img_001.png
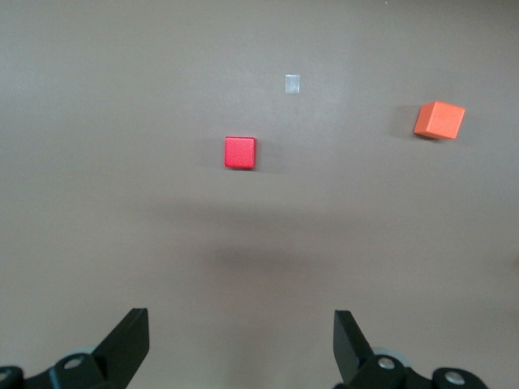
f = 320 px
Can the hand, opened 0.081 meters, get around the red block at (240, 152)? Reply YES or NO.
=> YES
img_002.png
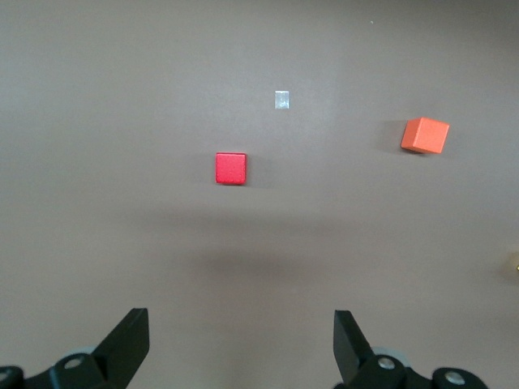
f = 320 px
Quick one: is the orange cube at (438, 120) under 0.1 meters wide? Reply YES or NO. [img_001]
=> YES
